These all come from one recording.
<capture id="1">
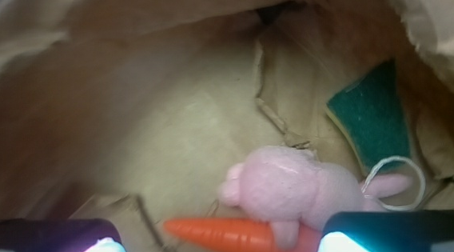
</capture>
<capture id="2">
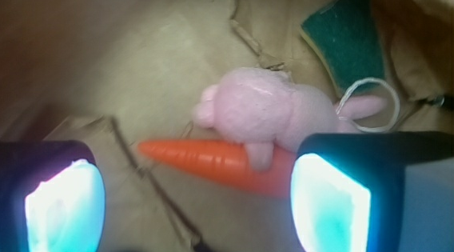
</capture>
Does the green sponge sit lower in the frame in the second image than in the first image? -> no
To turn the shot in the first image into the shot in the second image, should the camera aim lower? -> yes
